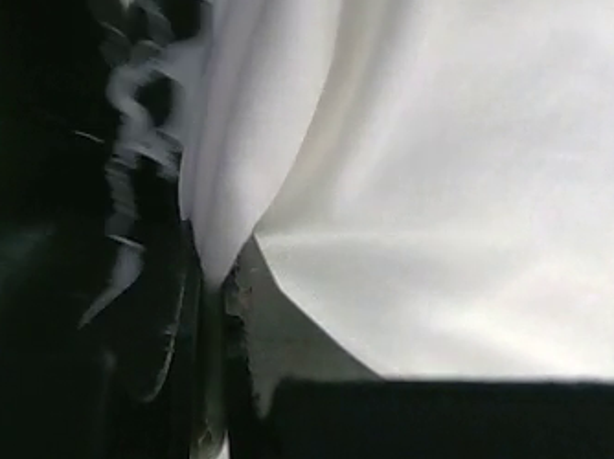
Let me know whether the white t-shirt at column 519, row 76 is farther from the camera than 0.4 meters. No
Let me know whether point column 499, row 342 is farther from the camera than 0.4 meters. No
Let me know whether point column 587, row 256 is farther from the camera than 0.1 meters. Yes
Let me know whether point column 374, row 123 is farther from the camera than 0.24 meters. No
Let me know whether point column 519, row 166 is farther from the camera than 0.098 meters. Yes
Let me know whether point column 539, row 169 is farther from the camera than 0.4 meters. No
